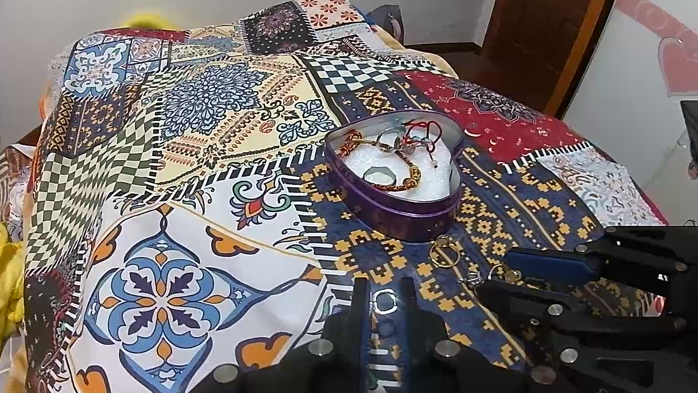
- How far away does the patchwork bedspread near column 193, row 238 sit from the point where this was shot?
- approx. 173 mm
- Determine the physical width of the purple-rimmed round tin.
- approx. 84 mm
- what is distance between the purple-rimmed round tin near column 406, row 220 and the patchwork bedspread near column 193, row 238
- approx. 138 mm
